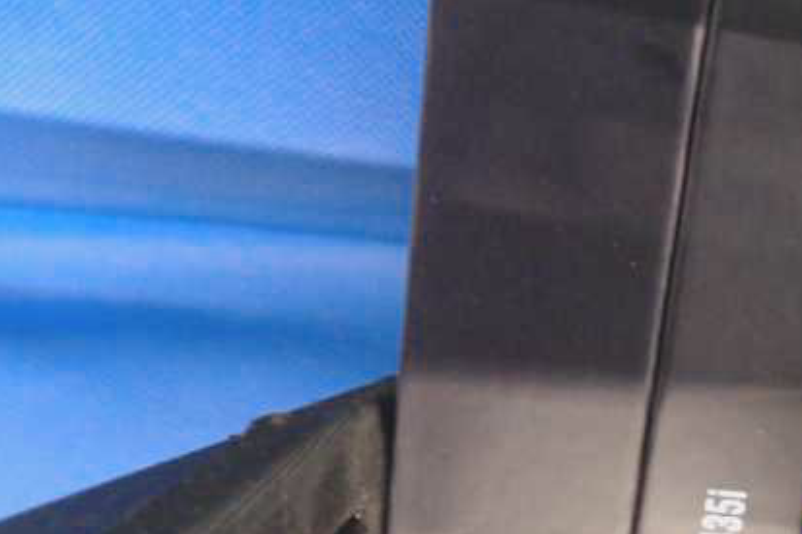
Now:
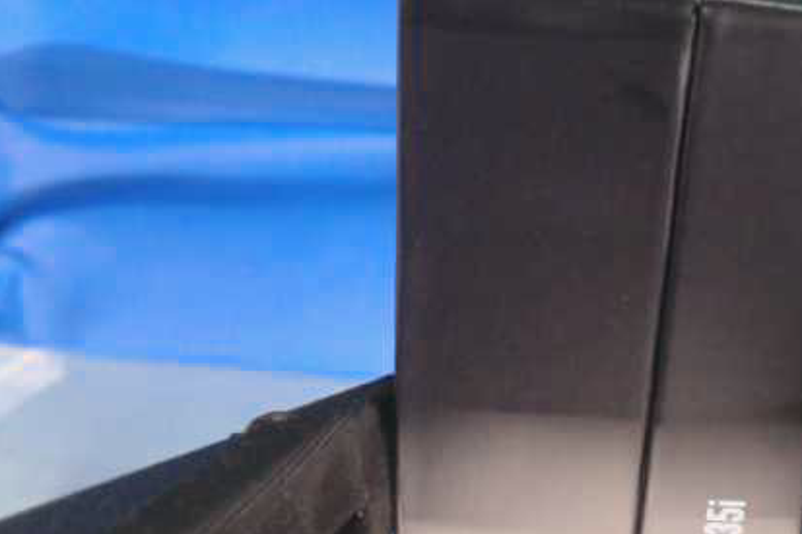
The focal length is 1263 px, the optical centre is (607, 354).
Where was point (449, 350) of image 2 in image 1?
moved
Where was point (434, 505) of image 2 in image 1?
moved
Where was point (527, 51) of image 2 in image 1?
moved
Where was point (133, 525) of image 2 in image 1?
on the gripper
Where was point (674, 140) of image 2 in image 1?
moved
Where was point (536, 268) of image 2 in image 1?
moved
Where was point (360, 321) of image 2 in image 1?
out of view
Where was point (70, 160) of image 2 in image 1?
out of view
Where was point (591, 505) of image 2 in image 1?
moved
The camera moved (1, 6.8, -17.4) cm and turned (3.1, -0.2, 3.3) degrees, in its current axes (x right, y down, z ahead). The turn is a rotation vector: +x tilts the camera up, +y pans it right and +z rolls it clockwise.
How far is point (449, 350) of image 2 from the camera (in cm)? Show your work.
Match in image 1: it moved, so can't triangulate
Depth by eye: about 13.1 cm
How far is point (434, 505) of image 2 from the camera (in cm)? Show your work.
Match in image 1: it moved, so can't triangulate
Depth by eye: about 14.5 cm
